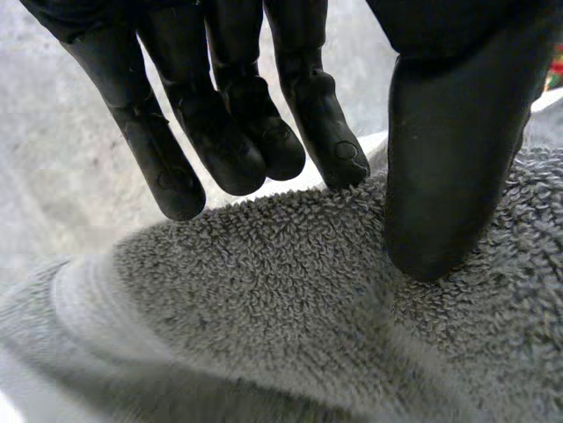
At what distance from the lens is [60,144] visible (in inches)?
18.70

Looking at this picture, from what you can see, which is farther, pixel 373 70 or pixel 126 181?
pixel 373 70

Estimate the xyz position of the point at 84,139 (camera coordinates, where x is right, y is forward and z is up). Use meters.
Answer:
(-0.285, 0.495, 0.108)

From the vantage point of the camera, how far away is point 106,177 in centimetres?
51.2

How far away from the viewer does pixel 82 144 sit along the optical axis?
493 mm

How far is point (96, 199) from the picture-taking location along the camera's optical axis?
1.646 ft

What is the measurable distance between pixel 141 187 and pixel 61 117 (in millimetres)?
142

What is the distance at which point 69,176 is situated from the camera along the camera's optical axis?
481 mm

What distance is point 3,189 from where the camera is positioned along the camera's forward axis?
434mm

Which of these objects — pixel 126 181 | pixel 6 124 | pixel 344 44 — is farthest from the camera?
pixel 344 44

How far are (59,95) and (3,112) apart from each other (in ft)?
0.230

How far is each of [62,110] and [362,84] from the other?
0.722 metres

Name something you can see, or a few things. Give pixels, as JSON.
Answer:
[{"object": "towel", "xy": [290, 299]}]

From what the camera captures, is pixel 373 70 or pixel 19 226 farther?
pixel 373 70

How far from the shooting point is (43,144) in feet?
1.517

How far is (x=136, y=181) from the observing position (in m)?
0.540

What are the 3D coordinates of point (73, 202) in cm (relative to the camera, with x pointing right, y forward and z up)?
(-29.4, 48.3, 1.7)

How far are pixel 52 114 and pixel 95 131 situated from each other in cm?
5.6
